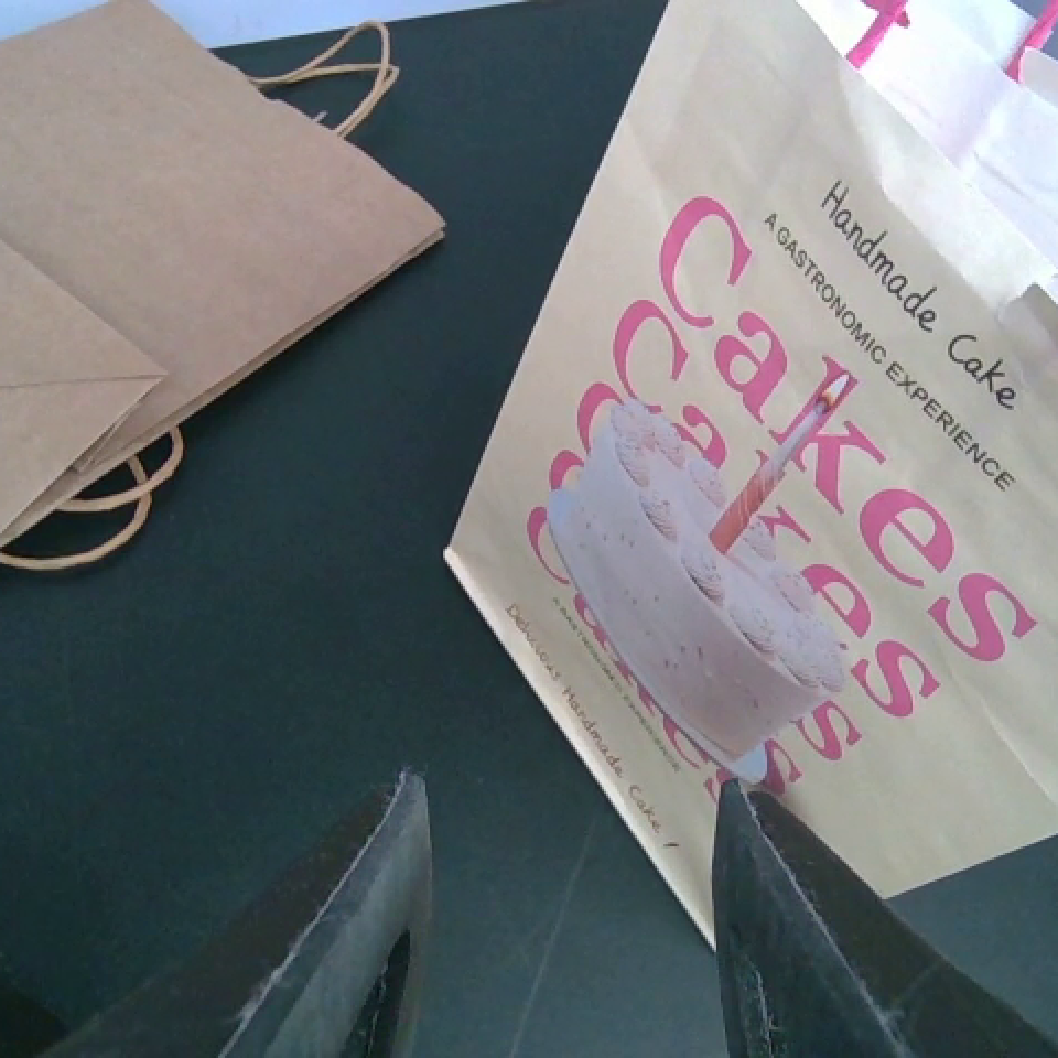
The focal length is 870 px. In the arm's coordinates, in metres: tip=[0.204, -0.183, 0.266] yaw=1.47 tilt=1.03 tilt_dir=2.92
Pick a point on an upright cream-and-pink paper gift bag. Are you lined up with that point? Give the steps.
Upright cream-and-pink paper gift bag: at (854, 441)
Where the gripper would land, going straight down: (426, 1007)
Error right in the picture ≈ 0.070 m
Error up in the picture ≈ 0.099 m
Picture right, in the arm's axes = (cos(yaw), sin(yaw)) = (cos(1.47), sin(1.47)) = (0.101, 0.995)
Picture up, in the arm's axes = (-sin(yaw), cos(yaw)) = (-0.995, 0.101)
Move = error right · picture right + error up · picture up = 0.070 · (0.101, 0.995) + 0.099 · (-0.995, 0.101) = (-0.091, 0.080) m
Target = tip + move = (0.204, -0.183) + (-0.091, 0.080) = (0.113, -0.103) m
Distance to move = √((-0.091)² + 0.080²) = 0.121 m
Lined up (within 0.02 m)? 0.121 ≥ 0.02, so no
